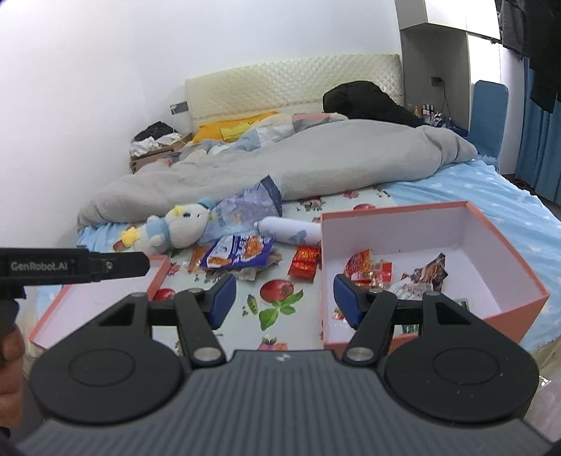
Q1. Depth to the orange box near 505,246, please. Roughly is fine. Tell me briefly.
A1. Approximately 0.33 m.

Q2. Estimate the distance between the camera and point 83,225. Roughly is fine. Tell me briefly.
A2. About 0.90 m.

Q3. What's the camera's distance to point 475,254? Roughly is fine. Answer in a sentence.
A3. I'd say 0.44 m.

